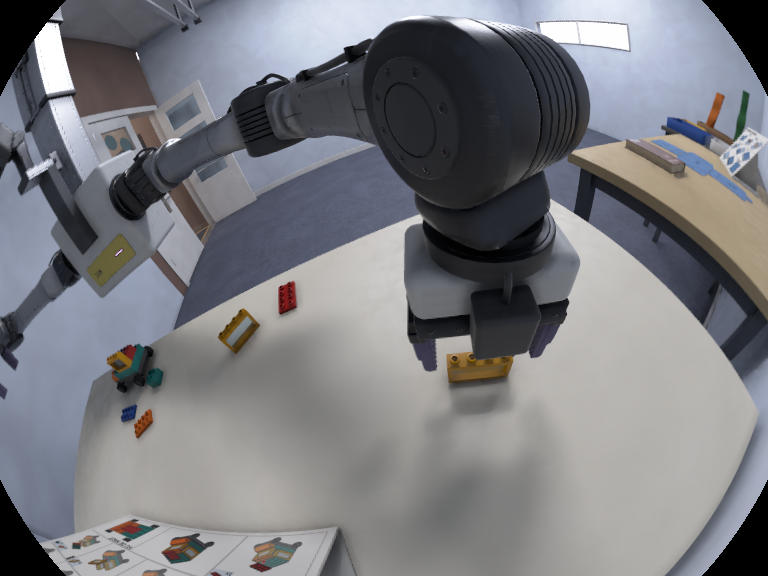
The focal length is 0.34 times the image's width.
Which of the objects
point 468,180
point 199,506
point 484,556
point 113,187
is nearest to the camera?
point 468,180

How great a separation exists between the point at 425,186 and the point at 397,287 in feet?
0.92

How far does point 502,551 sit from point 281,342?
37.0cm

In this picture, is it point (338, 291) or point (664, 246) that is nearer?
point (338, 291)

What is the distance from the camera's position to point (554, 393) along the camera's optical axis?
8.24 inches

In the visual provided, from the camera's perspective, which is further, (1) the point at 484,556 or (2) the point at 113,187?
(2) the point at 113,187

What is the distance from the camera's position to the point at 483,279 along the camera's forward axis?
10.6 centimetres

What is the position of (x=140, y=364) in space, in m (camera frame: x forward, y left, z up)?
(0.359, 0.518, -0.163)

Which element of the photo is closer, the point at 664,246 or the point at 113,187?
the point at 113,187

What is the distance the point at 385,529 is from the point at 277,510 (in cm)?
11.9

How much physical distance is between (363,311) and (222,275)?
2.31 meters

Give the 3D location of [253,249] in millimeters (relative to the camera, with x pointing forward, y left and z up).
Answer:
(2256, 1256, 370)

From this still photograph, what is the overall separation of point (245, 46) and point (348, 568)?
436.0 centimetres

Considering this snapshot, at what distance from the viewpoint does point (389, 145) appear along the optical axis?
0.298 ft

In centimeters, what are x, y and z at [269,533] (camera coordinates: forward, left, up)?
(16.2, 11.9, -25.4)

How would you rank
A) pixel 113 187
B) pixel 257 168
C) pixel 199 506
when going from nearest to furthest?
pixel 199 506, pixel 113 187, pixel 257 168

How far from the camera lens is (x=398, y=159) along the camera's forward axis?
0.302 ft

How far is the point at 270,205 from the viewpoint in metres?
2.99

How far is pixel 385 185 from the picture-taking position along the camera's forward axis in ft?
7.96

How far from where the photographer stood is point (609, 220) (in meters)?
1.35

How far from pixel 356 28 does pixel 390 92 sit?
4.24m

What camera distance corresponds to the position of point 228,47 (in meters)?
1.92

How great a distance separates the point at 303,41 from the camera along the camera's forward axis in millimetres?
2251
